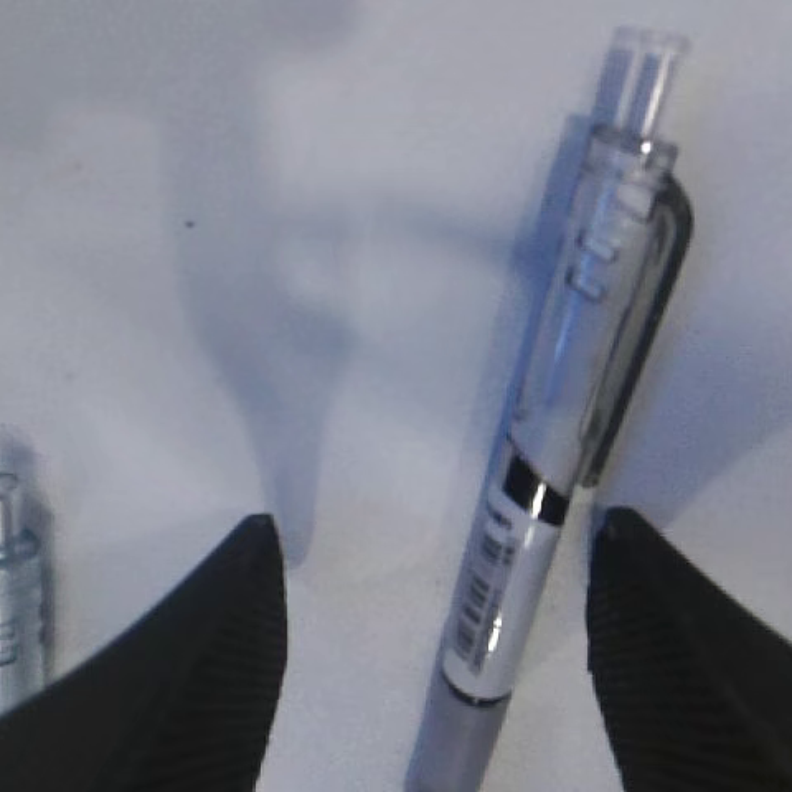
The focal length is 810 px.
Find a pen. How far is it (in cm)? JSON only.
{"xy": [624, 240], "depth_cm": 9.6}
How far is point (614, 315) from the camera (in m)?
0.100
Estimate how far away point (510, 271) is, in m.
0.108
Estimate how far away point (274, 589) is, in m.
0.111
